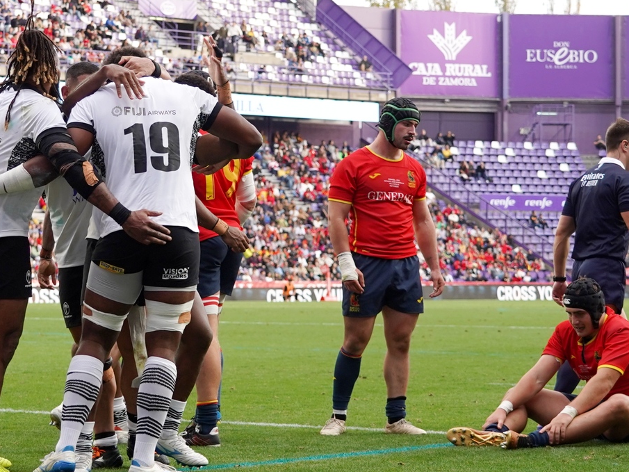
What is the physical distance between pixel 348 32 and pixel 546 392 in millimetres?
45035

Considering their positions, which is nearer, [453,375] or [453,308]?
[453,375]

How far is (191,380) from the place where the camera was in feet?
19.1

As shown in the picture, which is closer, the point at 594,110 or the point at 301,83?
the point at 301,83

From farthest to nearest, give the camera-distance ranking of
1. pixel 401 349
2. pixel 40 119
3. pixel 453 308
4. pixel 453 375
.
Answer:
pixel 453 308, pixel 453 375, pixel 401 349, pixel 40 119

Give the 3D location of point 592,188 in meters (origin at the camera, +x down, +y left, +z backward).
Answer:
(-0.34, -1.99, -7.82)

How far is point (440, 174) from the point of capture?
48.0 m

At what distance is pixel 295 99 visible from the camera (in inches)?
1724

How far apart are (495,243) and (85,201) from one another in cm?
3885

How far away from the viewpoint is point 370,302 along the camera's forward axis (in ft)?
24.6

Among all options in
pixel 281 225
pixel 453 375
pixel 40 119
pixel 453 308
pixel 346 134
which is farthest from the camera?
pixel 346 134

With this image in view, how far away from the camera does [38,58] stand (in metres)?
5.42

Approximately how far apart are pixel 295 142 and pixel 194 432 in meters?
39.2

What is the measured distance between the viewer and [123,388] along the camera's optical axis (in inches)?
245

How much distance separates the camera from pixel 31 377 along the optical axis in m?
11.1

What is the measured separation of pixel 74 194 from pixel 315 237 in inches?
1323

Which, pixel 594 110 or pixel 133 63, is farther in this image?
pixel 594 110

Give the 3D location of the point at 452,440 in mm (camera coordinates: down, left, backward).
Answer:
(1203, -810, -6428)

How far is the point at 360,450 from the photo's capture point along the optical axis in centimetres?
636

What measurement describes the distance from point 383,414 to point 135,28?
1398 inches

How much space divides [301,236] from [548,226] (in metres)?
13.3

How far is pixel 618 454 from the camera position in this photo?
6.06 metres

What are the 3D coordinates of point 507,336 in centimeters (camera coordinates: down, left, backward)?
(165, -317, -1794)
